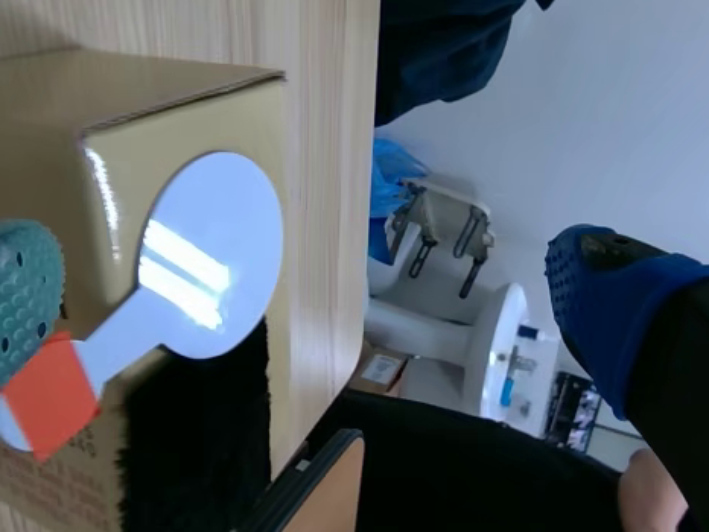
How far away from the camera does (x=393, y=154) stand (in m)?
2.040

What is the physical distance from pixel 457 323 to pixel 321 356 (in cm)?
205.6

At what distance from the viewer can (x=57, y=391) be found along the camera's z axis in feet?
0.529

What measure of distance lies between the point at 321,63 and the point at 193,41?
15.3 centimetres

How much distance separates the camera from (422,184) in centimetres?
220.2

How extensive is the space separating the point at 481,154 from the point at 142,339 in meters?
1.895

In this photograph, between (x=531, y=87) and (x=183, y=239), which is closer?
(x=183, y=239)

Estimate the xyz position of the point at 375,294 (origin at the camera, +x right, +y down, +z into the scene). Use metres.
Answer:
(0.094, 0.126, 2.743)

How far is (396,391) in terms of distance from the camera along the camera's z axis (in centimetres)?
238.7

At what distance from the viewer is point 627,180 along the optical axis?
5.898ft

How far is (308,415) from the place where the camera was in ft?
1.968

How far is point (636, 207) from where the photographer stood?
1.933m

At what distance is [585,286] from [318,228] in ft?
1.392

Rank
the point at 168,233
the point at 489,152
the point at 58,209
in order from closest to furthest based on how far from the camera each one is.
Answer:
the point at 58,209 < the point at 168,233 < the point at 489,152

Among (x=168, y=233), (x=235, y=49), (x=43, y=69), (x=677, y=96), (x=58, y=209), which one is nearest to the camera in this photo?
(x=58, y=209)

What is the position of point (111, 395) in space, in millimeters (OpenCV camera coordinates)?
(-75, 40, 187)

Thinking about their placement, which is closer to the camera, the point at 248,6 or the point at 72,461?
the point at 72,461

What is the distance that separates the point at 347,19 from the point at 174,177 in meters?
0.345

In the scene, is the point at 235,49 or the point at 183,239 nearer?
the point at 183,239

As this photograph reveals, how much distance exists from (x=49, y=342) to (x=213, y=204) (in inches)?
2.66

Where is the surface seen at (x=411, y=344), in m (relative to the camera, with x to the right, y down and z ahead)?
(0.239, 0.326, 2.525)

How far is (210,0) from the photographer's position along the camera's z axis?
1.061ft

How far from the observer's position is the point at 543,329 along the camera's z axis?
2592 mm
